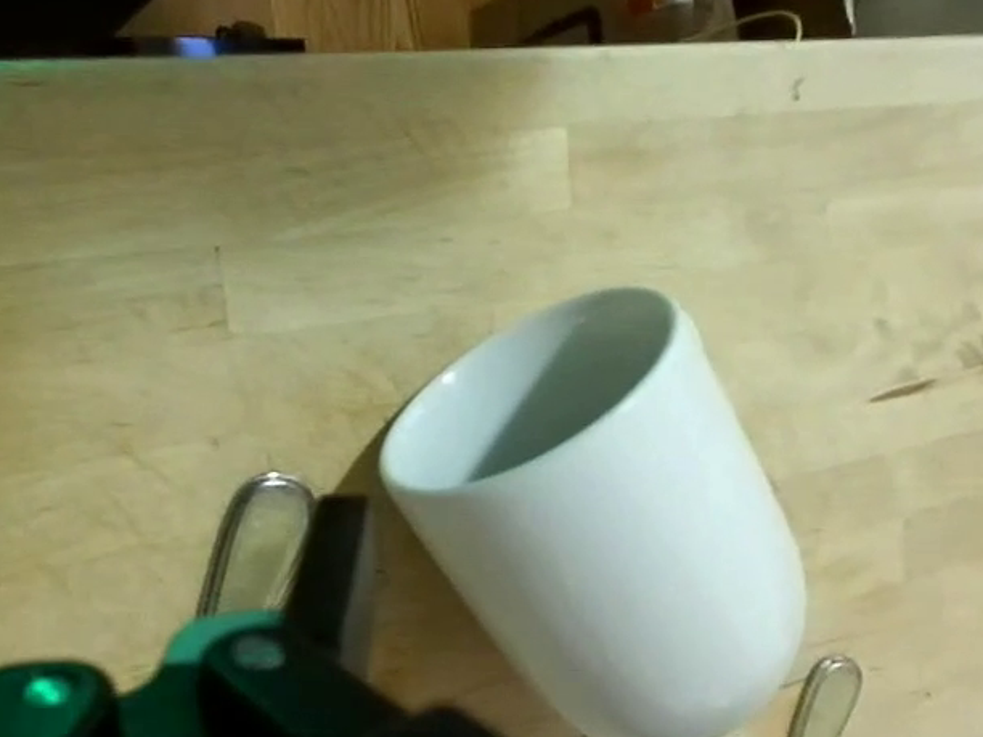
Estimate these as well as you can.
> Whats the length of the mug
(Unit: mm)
117 millimetres
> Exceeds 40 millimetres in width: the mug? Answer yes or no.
yes
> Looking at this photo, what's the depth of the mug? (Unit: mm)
248 millimetres
